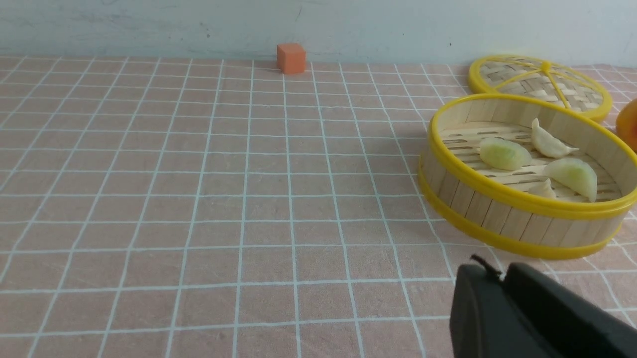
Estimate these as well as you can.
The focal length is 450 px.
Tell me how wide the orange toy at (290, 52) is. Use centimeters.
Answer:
Approx. 4.3 centimeters.
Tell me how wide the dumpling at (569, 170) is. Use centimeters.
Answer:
Approx. 3.0 centimeters.
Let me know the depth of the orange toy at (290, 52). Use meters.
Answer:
Approx. 0.676 meters.
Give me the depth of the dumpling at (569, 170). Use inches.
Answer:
Approx. 18.1 inches.
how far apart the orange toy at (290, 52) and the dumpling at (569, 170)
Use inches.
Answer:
Approx. 16.2 inches.
